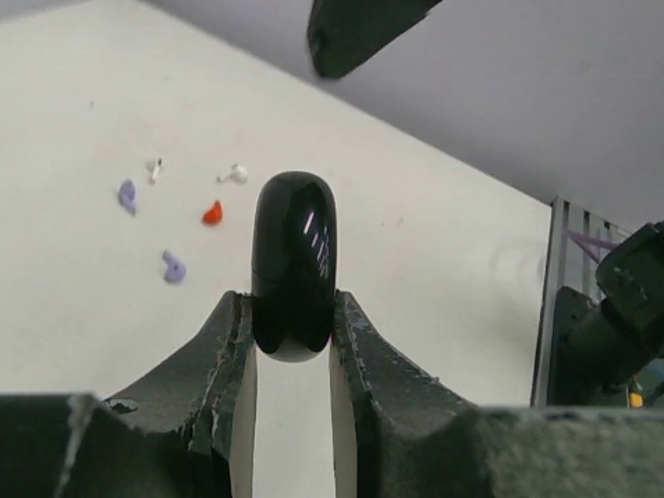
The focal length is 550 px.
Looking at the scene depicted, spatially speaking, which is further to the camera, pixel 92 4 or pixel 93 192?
pixel 92 4

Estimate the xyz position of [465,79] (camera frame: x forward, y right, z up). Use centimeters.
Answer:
(73.7, 17.8, 22.7)

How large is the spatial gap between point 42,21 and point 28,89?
170 millimetres

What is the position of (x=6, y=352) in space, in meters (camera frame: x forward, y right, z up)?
(0.339, -0.211, -0.067)

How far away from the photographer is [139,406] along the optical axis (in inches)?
2.79

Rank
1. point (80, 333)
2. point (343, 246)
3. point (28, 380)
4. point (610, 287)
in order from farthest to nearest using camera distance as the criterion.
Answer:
point (343, 246) > point (610, 287) > point (80, 333) > point (28, 380)

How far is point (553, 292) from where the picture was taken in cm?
59.6

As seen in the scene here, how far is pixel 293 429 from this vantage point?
0.374m

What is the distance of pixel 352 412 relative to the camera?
0.074 meters

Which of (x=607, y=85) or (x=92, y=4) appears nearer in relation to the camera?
(x=607, y=85)

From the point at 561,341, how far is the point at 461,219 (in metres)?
0.179

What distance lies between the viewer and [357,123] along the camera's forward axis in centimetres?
73.2

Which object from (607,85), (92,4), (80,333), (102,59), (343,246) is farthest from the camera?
(92,4)

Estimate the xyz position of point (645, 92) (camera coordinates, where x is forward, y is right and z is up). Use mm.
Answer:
(675, 377, 189)

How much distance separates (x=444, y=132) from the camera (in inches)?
30.88

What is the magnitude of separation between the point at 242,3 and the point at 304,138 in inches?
10.83

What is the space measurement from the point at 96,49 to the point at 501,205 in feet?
1.771

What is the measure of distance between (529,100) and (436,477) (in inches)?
29.78

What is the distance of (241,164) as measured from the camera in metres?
0.575

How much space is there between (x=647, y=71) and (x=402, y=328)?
45.7 centimetres

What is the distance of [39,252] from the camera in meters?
0.404

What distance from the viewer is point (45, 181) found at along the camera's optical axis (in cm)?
45.9

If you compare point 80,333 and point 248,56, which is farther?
point 248,56
